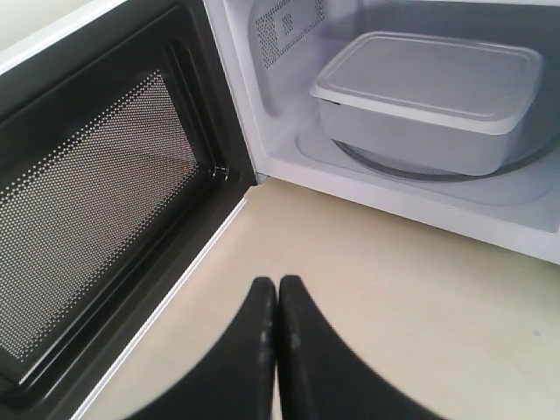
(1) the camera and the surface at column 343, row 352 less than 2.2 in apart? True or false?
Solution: False.
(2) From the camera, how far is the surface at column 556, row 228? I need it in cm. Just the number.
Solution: 35.1
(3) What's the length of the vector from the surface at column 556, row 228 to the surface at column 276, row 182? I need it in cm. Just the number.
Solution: 29.7
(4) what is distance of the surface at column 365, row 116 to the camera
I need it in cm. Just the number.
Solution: 44.6
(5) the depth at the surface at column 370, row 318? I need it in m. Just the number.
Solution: 0.376
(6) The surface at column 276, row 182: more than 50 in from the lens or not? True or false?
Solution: False.
